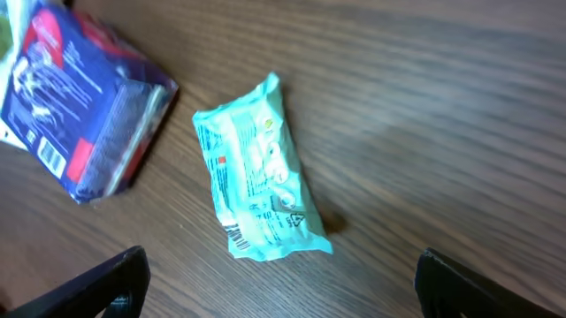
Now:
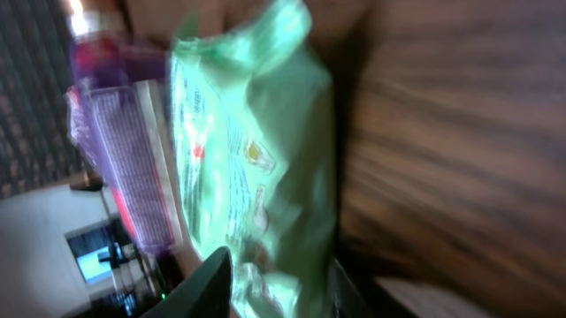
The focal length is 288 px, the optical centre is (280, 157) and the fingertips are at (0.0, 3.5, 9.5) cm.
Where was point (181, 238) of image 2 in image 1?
[108, 193]
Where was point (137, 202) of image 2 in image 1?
[101, 158]
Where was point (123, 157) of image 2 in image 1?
[117, 125]
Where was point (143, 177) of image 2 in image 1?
[119, 143]
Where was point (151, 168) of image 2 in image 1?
[128, 138]
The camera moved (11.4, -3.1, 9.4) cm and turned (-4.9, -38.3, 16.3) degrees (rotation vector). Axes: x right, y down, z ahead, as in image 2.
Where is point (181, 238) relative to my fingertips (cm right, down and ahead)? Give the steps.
Match in image 1: (108, 193)
Lens distortion: small
Corrected for the turn = (108, 193) rotated by (4.9, 38.3, -16.3) degrees = (327, 179)
Parallax in x = 327 − 181 = 146 px
Pixels from centre = 327 − 280 = 47 px
Depth = (focal length × move right − pixels from centre × move ahead) ÷ parallax = (288 × 11.4 − 47 × 9.4) ÷ 146 = (3283.2 − 441.8) ÷ 146 = 2841.4 ÷ 146 = 19.5 cm
Right of the camera = (x − centre x) × depth ÷ focal length = (181 − 280) × 19.5 ÷ 288 = -6.7 cm
Down from the camera = (y − centre y) × depth ÷ focal length = (238 − 157) × 19.5 ÷ 288 = 5.5 cm
Offset = (right, down, depth) − fingertips = (-6.7, 5.5, 19.5) − (0.0, 3.5, 9.5) = (-6.7, 2.0, 10.0) cm
Between the fingers? no
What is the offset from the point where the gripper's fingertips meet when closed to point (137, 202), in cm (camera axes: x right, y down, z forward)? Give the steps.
Match in image 1: (101, 158)
Lens distortion: small
Corrected for the turn = (101, 158) rotated by (4.9, 38.3, -16.3) degrees = (313, 152)
Parallax in x = 313 − 137 = 176 px
Pixels from centre = 313 − 280 = 33 px
Depth = (focal length × move right − pixels from centre × move ahead) ÷ parallax = (288 × 11.4 − 33 × 9.4) ÷ 176 = (3283.2 − 310.2) ÷ 176 = 2973 ÷ 176 = 16.9 cm
Right of the camera = (x − centre x) × depth ÷ focal length = (137 − 280) × 16.9 ÷ 288 = -8.4 cm
Down from the camera = (y − centre y) × depth ÷ focal length = (202 − 157) × 16.9 ÷ 288 = 2.6 cm
Offset = (right, down, depth) − fingertips = (-8.4, 2.6, 16.9) − (0.0, 3.5, 9.5) = (-8.4, -0.9, 7.4) cm
Between the fingers? no
